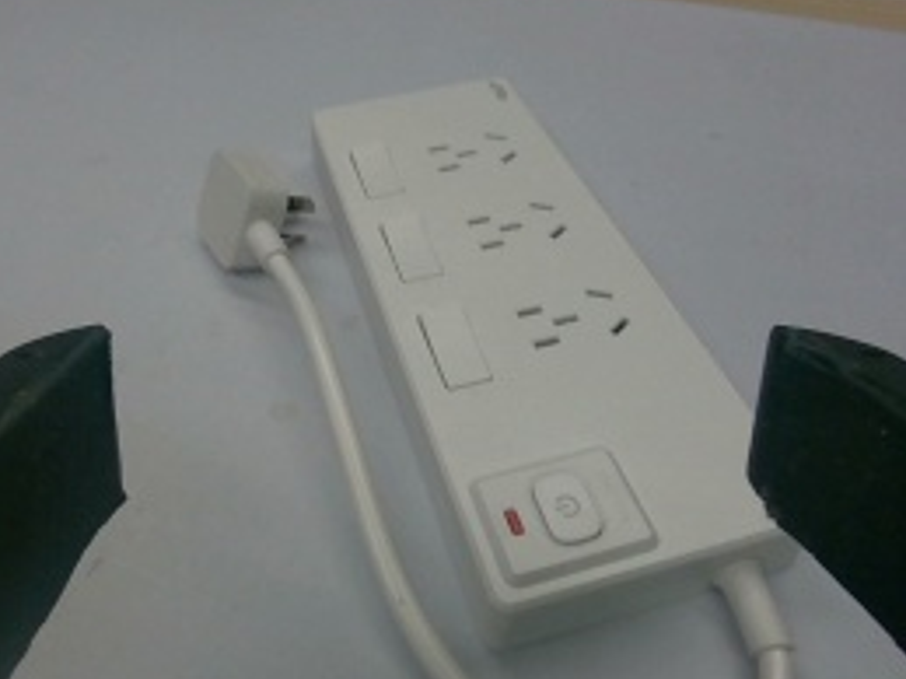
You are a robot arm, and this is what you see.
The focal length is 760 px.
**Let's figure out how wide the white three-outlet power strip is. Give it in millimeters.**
87 millimetres

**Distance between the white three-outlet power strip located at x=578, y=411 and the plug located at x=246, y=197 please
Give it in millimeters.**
Somewhere around 131 millimetres.

